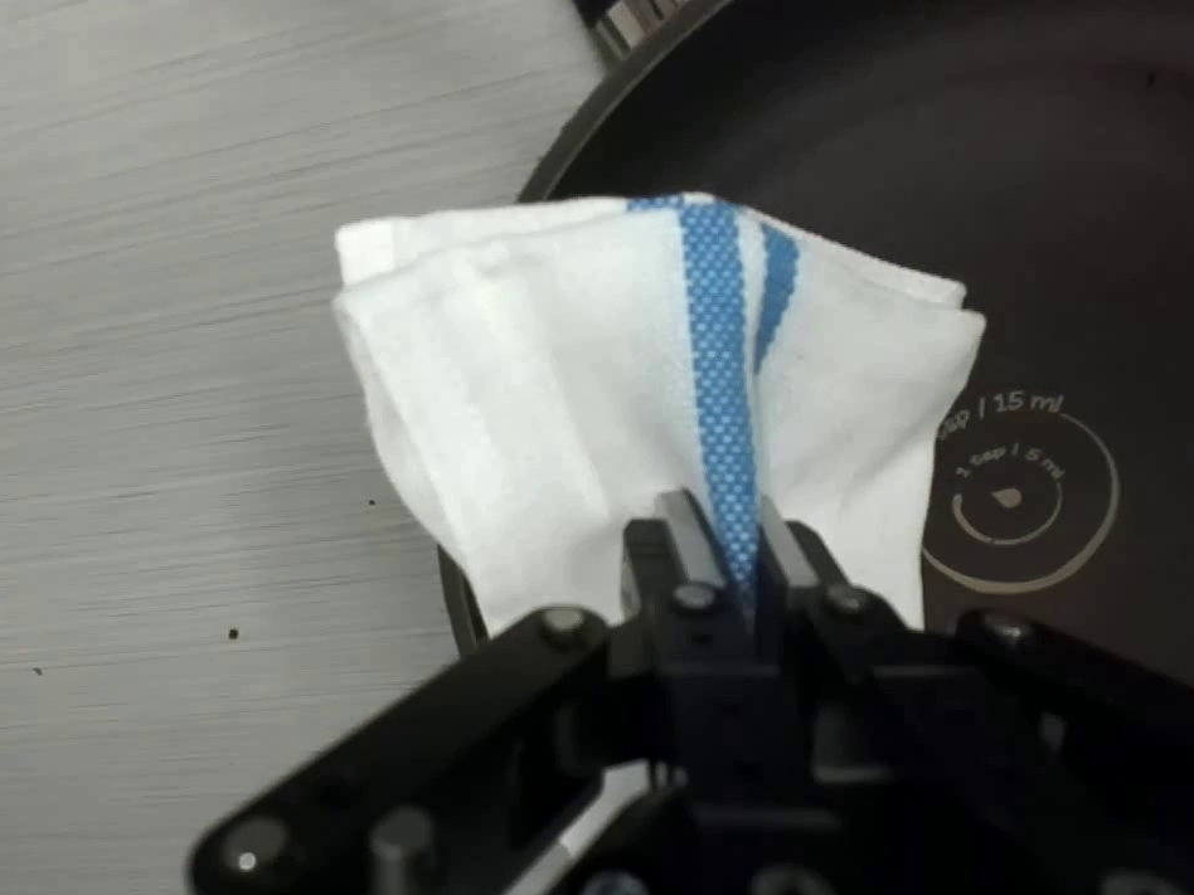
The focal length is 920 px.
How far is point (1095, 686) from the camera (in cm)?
11.0
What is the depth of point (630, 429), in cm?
16.2
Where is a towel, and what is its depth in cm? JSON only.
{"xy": [617, 350], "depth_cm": 15.9}
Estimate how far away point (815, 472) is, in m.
0.179
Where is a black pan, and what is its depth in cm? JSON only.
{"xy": [1076, 152], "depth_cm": 23.8}
